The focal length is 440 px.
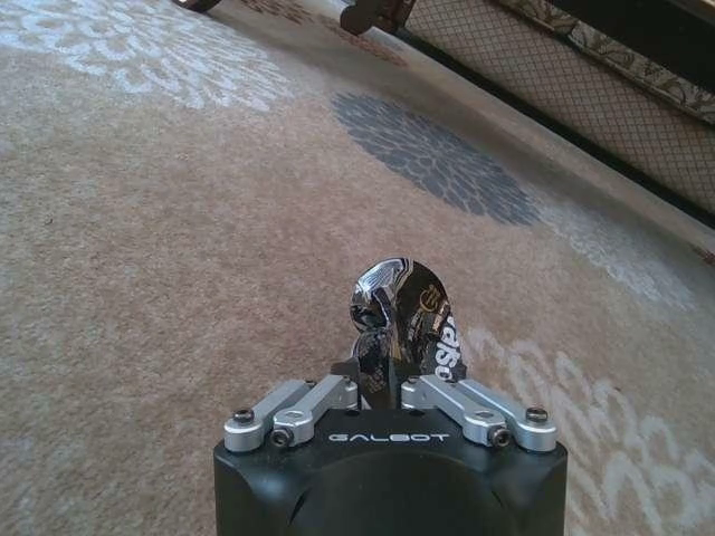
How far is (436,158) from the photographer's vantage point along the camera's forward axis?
0.696 m

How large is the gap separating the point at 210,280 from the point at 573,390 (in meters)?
0.301

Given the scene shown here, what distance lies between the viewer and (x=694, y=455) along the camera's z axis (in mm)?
366

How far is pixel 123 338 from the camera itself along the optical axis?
218 millimetres

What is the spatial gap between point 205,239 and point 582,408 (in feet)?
1.041

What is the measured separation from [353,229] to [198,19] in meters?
0.532

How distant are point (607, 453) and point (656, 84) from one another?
1516mm

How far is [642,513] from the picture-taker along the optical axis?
28.5 centimetres

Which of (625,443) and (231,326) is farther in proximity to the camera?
(625,443)

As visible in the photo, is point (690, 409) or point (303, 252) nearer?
point (303, 252)

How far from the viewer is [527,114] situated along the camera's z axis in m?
1.636

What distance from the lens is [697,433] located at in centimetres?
39.5

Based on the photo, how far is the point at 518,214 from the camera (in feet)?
2.155

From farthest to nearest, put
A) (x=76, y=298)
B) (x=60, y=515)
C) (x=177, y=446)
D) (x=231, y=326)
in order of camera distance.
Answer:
(x=231, y=326), (x=76, y=298), (x=177, y=446), (x=60, y=515)

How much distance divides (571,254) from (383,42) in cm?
110.5

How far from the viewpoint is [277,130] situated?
49.9 centimetres

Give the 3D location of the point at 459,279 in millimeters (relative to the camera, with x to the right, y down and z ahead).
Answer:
(104, 7, 420)

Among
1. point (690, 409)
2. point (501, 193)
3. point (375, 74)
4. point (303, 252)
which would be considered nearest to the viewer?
point (303, 252)

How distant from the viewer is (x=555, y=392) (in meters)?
0.347

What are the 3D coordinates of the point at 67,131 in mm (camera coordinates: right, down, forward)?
(-213, -106, 325)

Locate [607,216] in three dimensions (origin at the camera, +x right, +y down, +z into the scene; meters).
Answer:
(0.552, -0.121, 0.936)

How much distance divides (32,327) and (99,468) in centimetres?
7.7

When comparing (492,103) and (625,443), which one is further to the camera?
(492,103)
